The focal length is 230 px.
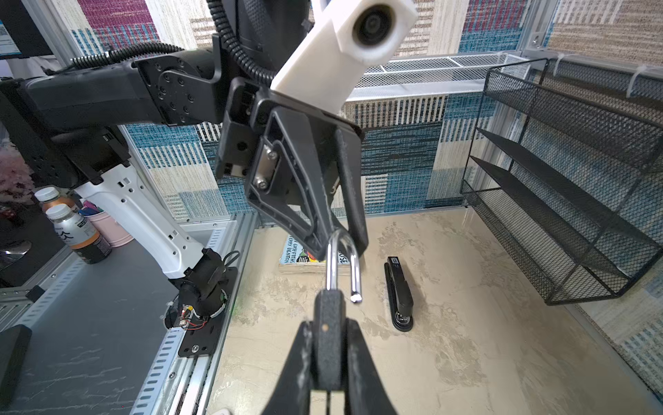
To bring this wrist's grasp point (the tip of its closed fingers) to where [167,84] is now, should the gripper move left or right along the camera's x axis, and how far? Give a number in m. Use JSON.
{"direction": "left", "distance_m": 0.139}

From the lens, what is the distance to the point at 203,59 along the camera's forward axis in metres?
0.200

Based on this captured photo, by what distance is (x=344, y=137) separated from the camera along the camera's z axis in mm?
154

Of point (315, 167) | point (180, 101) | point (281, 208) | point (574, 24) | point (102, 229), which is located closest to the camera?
point (315, 167)

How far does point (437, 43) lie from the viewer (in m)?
0.544

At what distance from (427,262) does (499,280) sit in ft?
0.505

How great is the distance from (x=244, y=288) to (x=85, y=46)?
2.006 ft

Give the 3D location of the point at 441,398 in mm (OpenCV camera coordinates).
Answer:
(185, 297, 381)

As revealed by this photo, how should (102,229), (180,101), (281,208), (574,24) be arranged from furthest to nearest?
(102,229)
(574,24)
(180,101)
(281,208)

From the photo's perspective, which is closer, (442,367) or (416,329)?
(442,367)

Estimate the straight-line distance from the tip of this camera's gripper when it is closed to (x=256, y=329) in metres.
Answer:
0.467

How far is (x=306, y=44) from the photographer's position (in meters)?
0.129

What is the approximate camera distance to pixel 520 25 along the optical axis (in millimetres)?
534

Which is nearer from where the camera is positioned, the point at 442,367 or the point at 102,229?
the point at 442,367

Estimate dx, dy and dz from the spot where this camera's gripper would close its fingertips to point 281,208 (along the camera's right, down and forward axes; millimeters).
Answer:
(-28, -48, 52)

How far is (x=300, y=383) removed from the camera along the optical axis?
2.42 inches

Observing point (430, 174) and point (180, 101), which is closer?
point (180, 101)

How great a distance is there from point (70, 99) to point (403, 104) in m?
0.618

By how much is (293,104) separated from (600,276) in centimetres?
61.8

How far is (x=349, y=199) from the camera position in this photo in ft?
0.434

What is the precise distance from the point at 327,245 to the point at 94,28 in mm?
726

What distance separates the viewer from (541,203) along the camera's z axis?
1.720 ft

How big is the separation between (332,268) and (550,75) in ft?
2.135

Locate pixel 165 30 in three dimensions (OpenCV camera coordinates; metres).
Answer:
(-0.348, -0.349, 0.498)

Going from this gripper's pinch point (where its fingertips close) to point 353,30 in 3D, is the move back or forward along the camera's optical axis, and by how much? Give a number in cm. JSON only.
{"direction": "forward", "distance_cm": 2.9}

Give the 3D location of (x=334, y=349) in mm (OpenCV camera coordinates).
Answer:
(2, 43, 74)

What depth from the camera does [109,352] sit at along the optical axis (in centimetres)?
47.2
